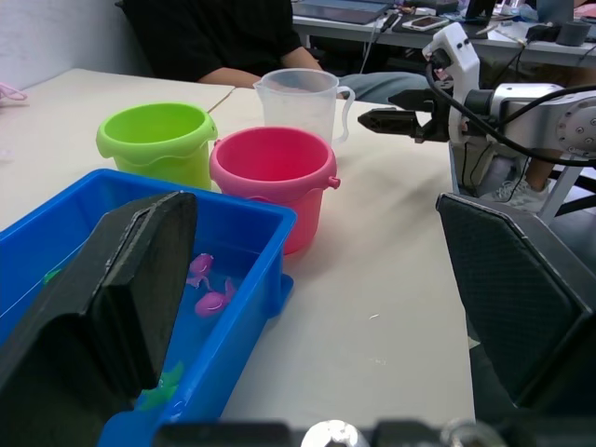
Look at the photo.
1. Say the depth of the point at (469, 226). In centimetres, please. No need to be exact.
8cm
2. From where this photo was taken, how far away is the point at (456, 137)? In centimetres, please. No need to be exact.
40cm
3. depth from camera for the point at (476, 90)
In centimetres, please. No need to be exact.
38cm
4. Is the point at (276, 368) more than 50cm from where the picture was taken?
nope
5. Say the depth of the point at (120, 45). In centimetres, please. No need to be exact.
86cm
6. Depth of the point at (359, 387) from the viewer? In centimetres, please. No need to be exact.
25cm
